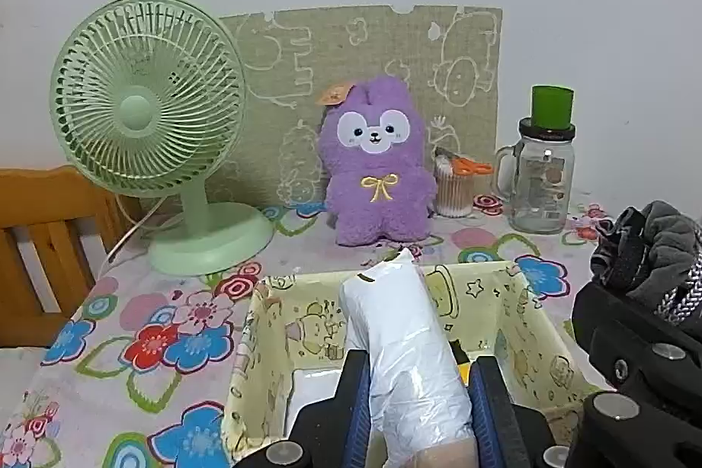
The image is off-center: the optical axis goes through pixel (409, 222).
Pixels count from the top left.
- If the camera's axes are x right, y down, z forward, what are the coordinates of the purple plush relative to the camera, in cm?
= (-5.5, -12.7, 56.3)
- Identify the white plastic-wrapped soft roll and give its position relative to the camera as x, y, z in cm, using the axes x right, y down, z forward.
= (0.0, 3.5, 10.4)
